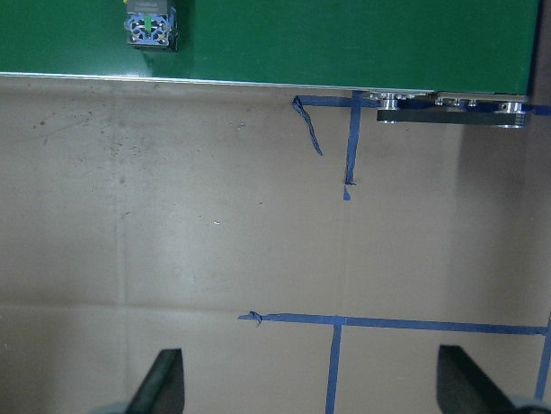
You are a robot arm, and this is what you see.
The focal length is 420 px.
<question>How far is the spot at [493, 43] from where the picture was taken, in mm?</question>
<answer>347 millimetres</answer>
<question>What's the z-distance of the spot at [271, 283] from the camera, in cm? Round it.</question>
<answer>47 centimetres</answer>
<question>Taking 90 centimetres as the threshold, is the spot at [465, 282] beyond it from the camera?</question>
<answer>no</answer>
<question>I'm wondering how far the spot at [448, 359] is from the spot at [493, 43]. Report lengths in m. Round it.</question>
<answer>0.31 metres</answer>
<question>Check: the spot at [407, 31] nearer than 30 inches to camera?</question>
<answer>yes</answer>
